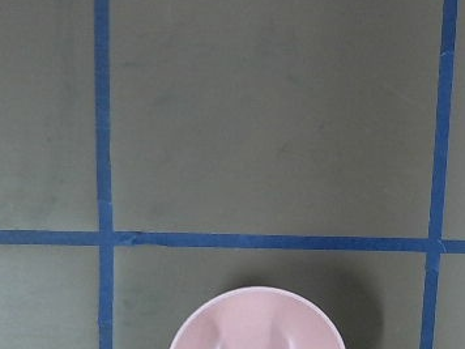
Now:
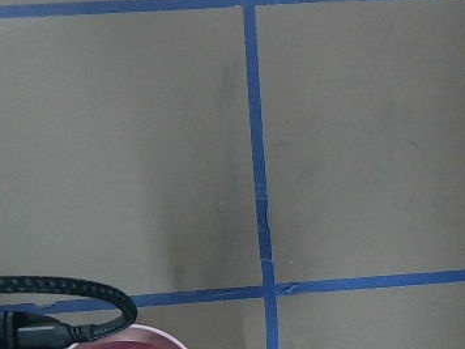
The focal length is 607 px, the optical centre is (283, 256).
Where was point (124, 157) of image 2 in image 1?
out of view
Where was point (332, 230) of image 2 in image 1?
[186, 175]
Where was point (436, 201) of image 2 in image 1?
[315, 153]
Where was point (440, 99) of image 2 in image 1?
[332, 28]
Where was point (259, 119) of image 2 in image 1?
[105, 29]
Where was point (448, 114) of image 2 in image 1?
[340, 47]
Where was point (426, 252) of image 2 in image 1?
[296, 212]
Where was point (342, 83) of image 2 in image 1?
out of view
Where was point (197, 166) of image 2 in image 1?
[25, 80]
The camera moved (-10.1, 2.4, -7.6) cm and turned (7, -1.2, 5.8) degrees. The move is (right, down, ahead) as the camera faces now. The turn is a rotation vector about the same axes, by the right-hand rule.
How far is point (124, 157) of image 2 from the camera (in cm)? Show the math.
Same point in image 1: out of view, so can't triangulate
Depth ≈ 48.7 cm
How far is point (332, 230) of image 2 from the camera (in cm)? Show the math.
Same point in image 1: (186, 175)
Lens distortion: small
Without the rotation = (186, 175) rotated by (-7, 1.2, -5.8) degrees = (196, 259)
Disparity in x = 196 - 332 = -136 px
Pixels from centre = 196 - 283 = -87 px
Depth = (focal length * move right - pixels from centre * move ahead) / disparity = (607 * (-10.1) - (-87) * (-7.6)) / (-136) = (-6130.7 - 661.2) / (-136) = -6791.9 / (-136) = 49.9 cm
